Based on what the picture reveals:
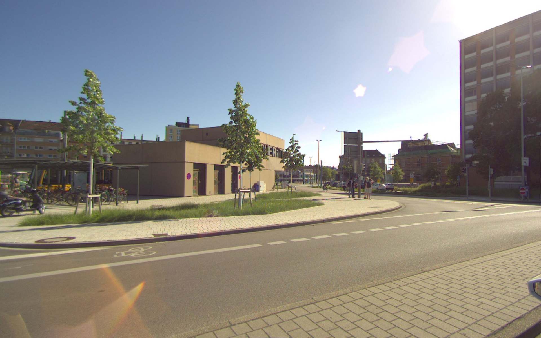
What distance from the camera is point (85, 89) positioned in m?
11.4

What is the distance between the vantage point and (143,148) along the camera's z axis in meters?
25.1

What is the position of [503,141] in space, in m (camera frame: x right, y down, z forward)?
(35.04, -4.29, 42.18)

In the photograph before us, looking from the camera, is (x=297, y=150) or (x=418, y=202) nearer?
(x=418, y=202)

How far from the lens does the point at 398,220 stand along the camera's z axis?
9.84m

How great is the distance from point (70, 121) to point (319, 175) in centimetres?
6819

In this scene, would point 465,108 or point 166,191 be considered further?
point 465,108

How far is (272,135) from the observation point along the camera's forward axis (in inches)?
1561

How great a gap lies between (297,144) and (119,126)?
17598 millimetres

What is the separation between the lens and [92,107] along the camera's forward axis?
37.6 ft

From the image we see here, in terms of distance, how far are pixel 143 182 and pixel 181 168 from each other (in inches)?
179

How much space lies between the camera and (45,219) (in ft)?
32.9

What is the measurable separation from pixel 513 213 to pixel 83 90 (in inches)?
728

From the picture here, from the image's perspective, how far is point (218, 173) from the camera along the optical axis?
1111 inches

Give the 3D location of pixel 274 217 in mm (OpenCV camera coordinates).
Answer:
(73, 1622, 10060)

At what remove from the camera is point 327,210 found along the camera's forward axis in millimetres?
12585

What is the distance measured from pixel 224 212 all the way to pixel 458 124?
3215 inches

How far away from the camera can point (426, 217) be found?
10.6m

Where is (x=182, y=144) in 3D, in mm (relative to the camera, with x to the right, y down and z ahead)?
(-7555, -2132, 23242)

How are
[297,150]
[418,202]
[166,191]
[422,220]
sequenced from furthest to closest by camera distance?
[297,150]
[166,191]
[418,202]
[422,220]

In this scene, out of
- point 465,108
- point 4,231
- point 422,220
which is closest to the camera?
point 4,231

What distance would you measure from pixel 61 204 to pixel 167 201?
5.89 m

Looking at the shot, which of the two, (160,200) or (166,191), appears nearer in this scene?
(160,200)
